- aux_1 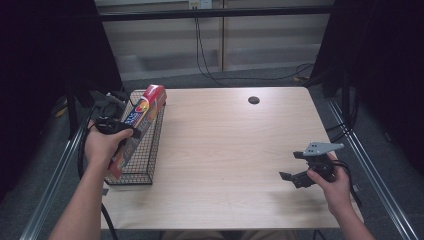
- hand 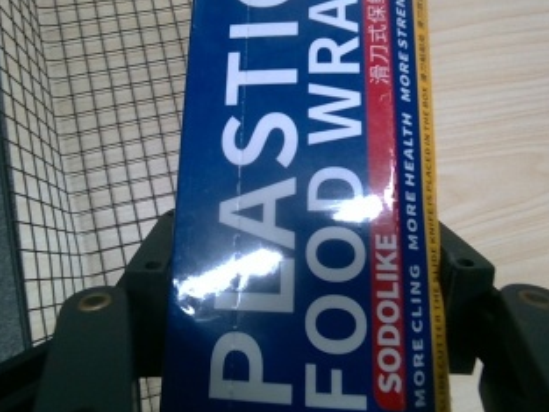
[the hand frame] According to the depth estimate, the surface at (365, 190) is 7.4 centimeters from the camera.
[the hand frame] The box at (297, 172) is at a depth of 7.5 centimeters.
